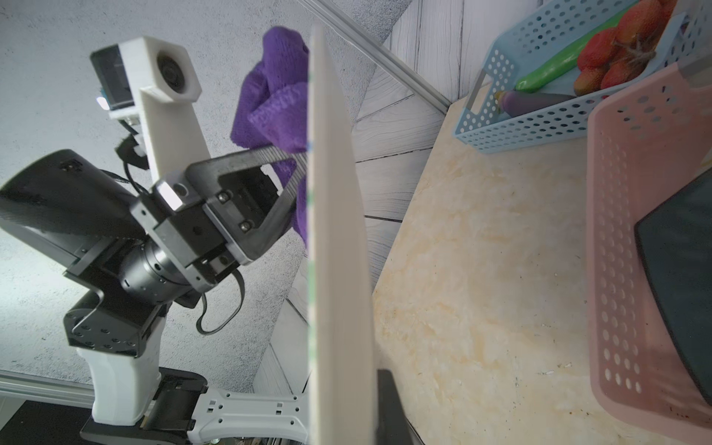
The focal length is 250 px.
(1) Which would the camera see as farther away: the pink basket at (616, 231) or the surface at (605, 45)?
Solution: the surface at (605, 45)
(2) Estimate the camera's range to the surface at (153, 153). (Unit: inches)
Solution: 6.0 in
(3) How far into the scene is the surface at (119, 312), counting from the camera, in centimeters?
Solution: 20.8 cm
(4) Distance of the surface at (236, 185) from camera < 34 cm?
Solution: yep
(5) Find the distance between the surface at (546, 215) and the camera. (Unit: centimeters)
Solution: 35.7 cm
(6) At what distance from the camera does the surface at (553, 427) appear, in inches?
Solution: 10.6 in
